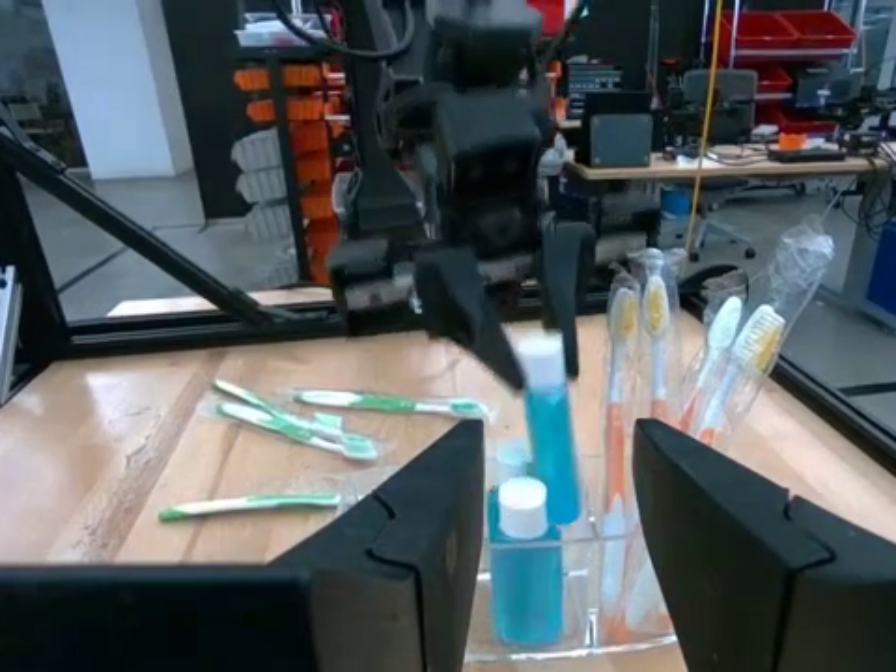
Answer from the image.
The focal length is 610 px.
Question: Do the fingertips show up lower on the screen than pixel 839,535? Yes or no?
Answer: no

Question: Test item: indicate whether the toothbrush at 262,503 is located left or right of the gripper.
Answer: left

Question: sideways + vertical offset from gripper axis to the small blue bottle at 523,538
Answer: left 0.1 cm and down 12.8 cm

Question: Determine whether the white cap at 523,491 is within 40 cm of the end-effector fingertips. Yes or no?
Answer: yes

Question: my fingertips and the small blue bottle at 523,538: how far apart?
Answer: 18.4 cm

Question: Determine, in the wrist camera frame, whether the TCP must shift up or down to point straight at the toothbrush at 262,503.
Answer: down

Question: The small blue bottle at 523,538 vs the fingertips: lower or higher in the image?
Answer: lower

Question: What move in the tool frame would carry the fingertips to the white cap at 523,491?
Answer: left 0.1 cm, down 10.9 cm and forward 14.1 cm

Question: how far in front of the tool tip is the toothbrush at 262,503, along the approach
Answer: 25.5 cm

